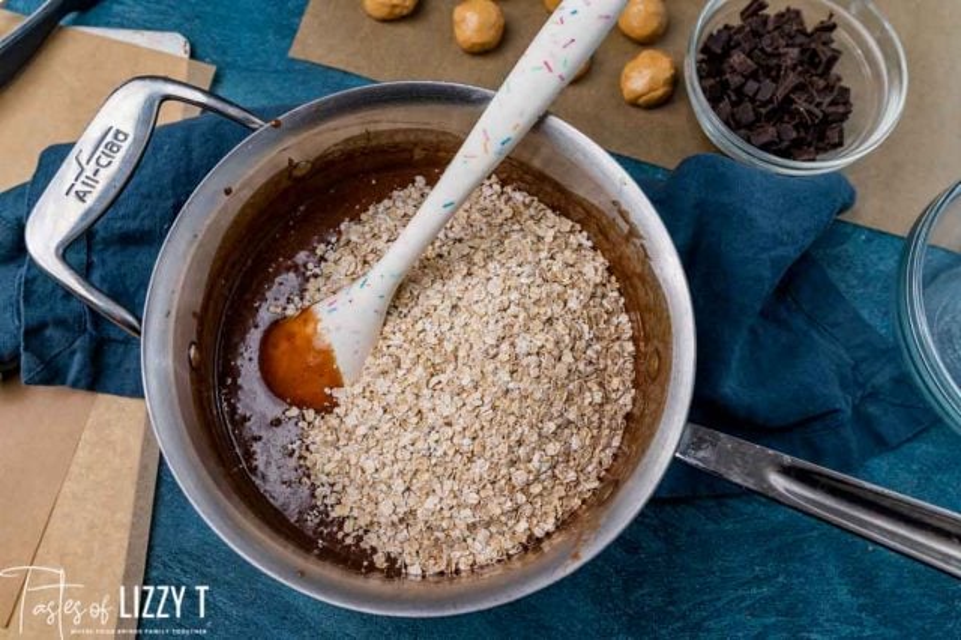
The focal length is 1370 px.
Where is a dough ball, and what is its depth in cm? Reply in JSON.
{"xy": [649, 78], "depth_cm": 64.8}
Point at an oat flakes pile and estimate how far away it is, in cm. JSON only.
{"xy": [472, 386], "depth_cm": 54.8}
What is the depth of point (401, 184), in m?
0.609
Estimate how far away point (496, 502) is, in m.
0.556
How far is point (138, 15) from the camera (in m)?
0.674
